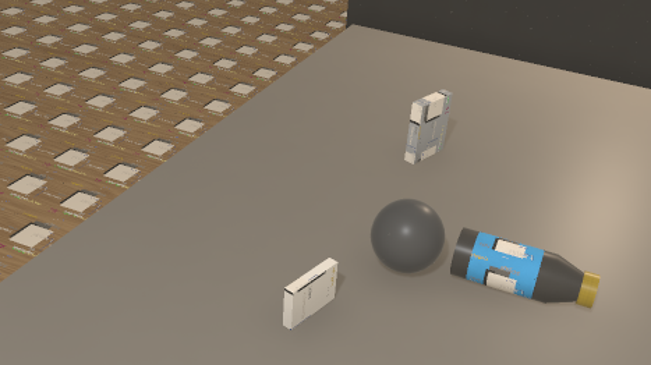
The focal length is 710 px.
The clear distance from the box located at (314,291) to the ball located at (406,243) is 5 cm.
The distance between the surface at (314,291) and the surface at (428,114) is 30 cm.
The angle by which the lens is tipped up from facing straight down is 59 deg.
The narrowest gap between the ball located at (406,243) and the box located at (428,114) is 16 cm.
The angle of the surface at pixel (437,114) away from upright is 0 deg.
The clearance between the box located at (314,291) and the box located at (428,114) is 25 cm.
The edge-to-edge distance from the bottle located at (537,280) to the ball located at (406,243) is 1 cm.
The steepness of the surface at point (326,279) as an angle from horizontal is 89 deg.
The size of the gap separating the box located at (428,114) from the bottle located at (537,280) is 17 cm.
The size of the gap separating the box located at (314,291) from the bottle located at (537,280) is 10 cm.
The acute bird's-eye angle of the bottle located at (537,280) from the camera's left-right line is 24 deg.
